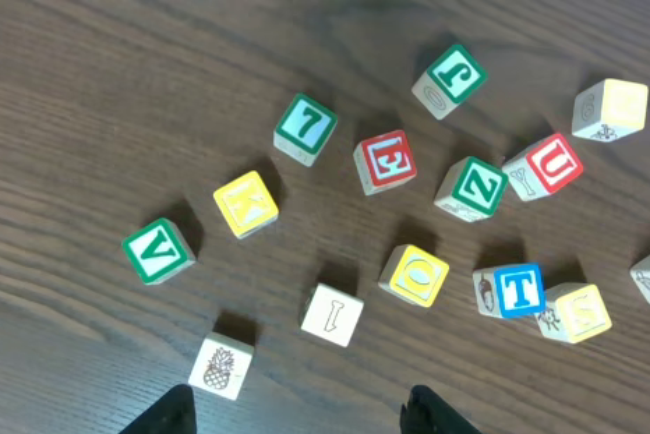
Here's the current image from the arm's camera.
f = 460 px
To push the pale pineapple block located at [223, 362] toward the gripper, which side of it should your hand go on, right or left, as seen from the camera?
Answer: left
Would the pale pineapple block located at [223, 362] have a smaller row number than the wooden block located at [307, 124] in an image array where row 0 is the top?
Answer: no
